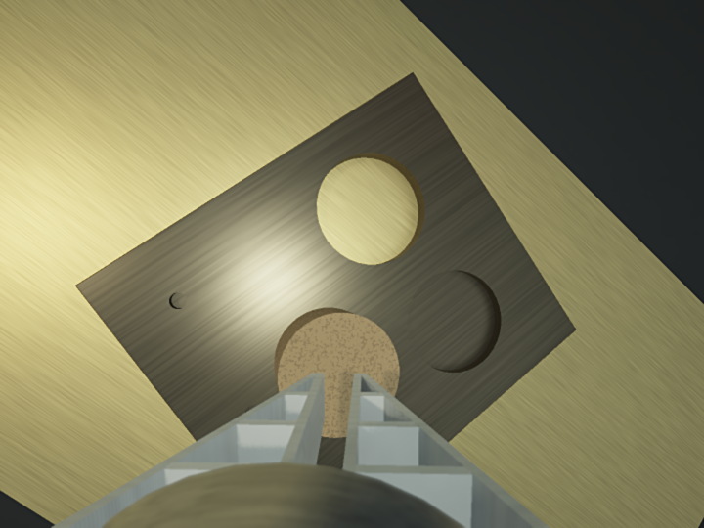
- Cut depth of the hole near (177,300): 5 mm
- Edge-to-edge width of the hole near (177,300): 7 mm
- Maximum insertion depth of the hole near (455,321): 6 mm
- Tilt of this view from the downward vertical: 13 degrees
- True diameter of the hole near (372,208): 52 mm
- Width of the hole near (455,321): 49 mm
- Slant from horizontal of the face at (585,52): 0 degrees
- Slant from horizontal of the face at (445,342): 0 degrees
